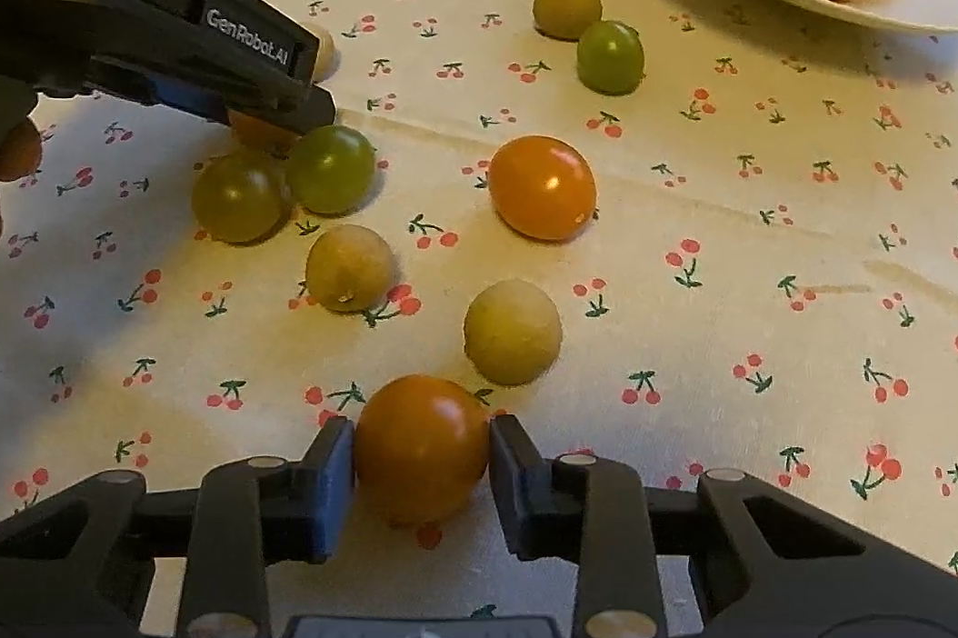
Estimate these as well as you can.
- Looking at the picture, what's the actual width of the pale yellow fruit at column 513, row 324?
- About 1.0 in
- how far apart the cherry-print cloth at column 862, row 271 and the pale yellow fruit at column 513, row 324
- About 5.0 in
